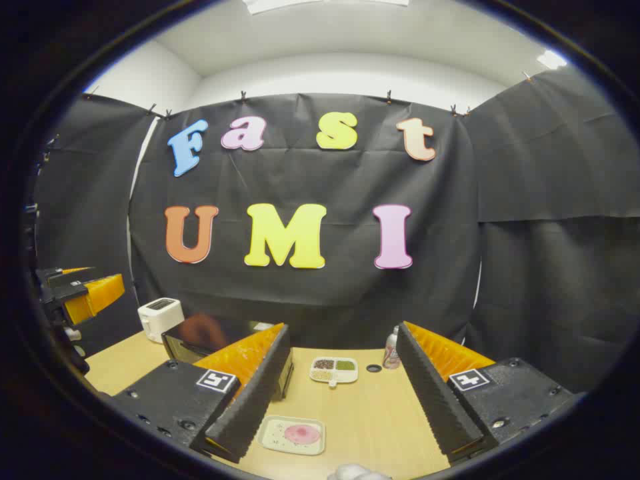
> Report the depth value at the spot at pixel (439, 126).
92.6 centimetres
> How distant is the spot at pixel (235, 145) from the spot at pixel (289, 317)?
100.2 centimetres
> Compute the norm of the vector from the spot at pixel (181, 315) to the spot at pixel (439, 126).
174.3 centimetres
> The spot at pixel (200, 107) to the spot at pixel (453, 181), how far?
160.9 centimetres
> How far does the camera sit from the spot at pixel (235, 145)?
96.1 centimetres
> Need the farther of the spot at pixel (206, 167) and the spot at pixel (181, 315) from the camera.
The spot at pixel (206, 167)
> how far away is the spot at pixel (200, 107) from the camera in this shot
95.6 centimetres
